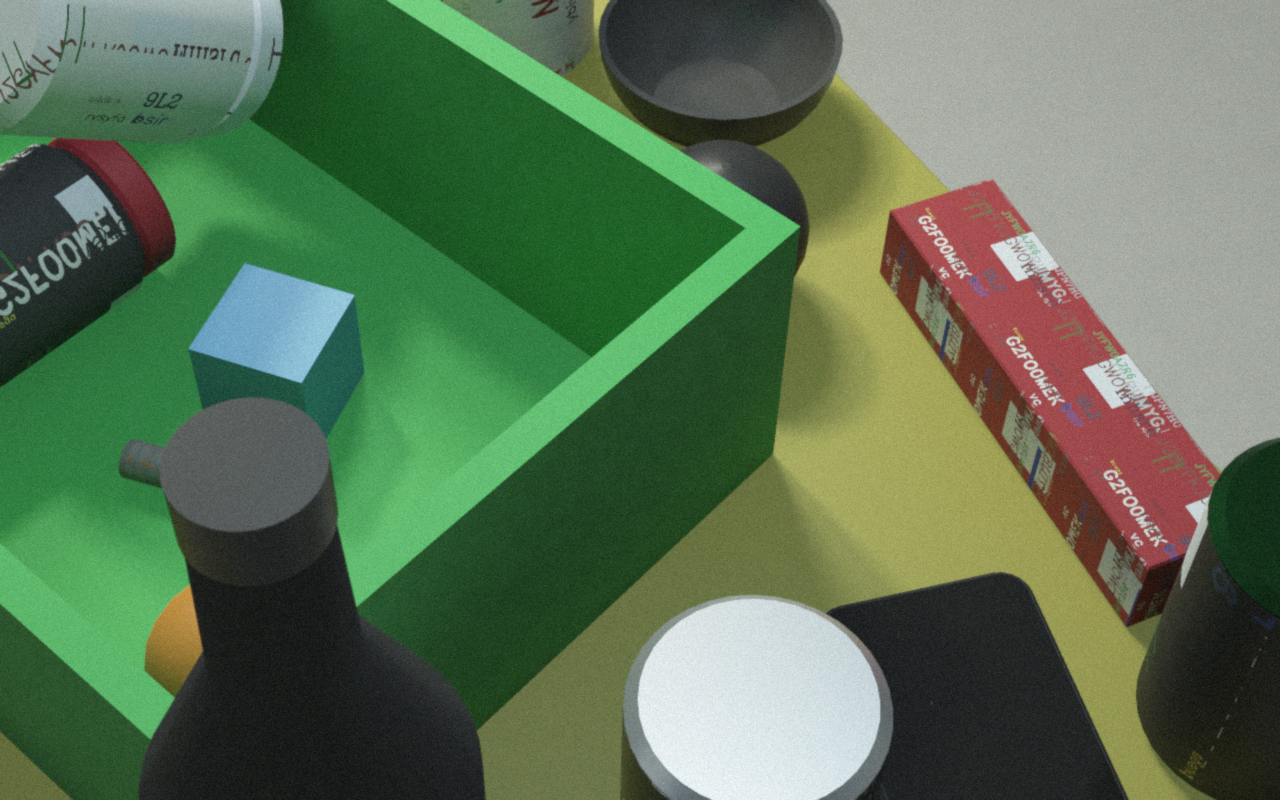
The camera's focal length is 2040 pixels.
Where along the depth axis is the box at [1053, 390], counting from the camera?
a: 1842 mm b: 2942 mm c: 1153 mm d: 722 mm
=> d
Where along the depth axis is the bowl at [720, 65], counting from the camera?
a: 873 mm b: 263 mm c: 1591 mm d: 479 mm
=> a
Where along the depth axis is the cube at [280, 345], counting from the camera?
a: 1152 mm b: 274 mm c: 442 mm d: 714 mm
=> d
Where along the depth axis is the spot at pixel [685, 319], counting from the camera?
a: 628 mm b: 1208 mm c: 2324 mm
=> a
